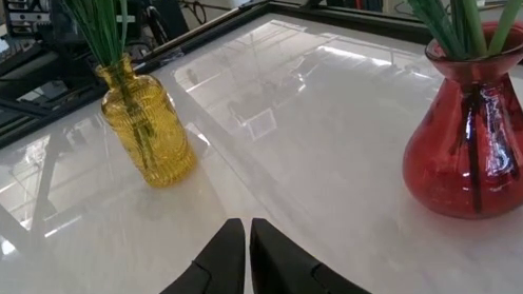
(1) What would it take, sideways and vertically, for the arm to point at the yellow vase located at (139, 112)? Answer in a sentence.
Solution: In the wrist camera view, aligning the jaws with the yellow vase located at (139, 112) takes a move of 3.0 in left and 0.1 in up.
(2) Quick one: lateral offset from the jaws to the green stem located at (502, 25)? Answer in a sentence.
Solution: The sideways correction needed to align the end effector with the green stem located at (502, 25) is 5.0 in right.
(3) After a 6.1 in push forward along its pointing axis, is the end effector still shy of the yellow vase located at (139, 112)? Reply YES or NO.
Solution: YES
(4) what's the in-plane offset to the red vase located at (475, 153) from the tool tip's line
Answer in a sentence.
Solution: To line the gripper up with the red vase located at (475, 153), it should move 5.1 in right and 0.1 in up.
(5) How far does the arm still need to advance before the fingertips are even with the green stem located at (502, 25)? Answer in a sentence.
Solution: Ignoring sideways offset, the green stem located at (502, 25) is ahead of the fingertips along the gripper's pointing direction by 3.2 in.
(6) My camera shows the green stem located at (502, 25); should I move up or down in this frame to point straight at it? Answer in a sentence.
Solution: Going by the hand-eye camera, the hand must shift toward the green stem located at (502, 25) up.
